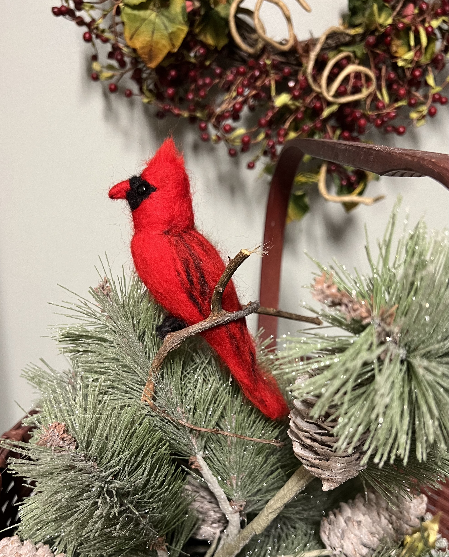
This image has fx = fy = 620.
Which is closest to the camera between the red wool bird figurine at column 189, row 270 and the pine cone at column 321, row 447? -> pine cone
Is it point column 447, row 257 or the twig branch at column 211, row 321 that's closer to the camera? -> point column 447, row 257
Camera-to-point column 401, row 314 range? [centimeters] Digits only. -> 21.7
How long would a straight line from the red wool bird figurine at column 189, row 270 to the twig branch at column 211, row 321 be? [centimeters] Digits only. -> 2.6
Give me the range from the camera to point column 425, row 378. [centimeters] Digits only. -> 21.2
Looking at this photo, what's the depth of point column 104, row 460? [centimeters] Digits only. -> 25.9
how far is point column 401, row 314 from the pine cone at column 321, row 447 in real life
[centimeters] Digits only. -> 6.7
